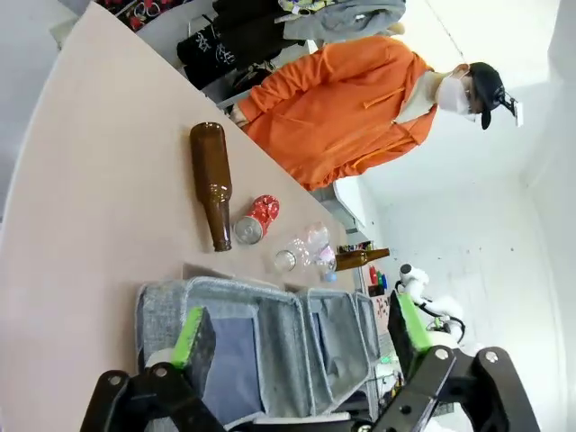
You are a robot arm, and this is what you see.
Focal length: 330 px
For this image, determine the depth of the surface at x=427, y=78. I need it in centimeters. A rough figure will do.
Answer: 89 cm
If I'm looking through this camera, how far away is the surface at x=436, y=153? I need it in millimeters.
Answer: 3129 mm
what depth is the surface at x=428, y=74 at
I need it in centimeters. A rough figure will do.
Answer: 89 cm
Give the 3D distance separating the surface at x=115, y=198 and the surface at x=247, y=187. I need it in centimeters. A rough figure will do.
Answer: 32 cm
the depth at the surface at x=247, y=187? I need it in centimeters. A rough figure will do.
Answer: 63 cm
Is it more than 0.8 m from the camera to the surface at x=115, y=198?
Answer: no
